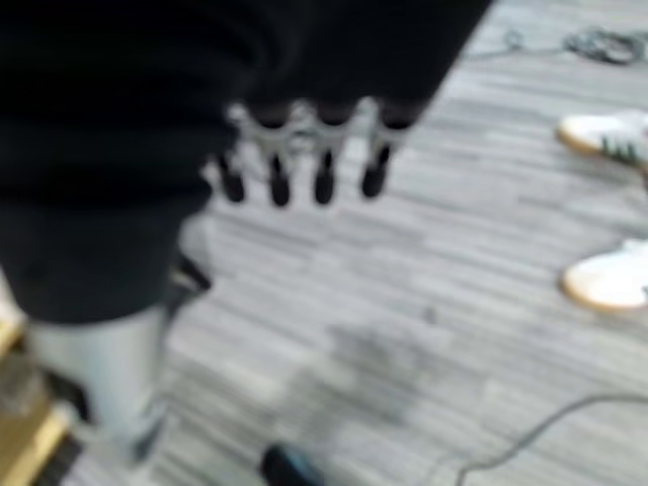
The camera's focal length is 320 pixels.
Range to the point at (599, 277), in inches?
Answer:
24.9 in
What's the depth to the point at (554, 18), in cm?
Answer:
119.9 cm
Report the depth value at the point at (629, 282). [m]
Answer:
0.618 m
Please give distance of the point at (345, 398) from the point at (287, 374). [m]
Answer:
0.115 m
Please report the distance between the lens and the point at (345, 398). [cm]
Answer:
56.7 cm
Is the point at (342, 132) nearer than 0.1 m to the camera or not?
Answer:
no
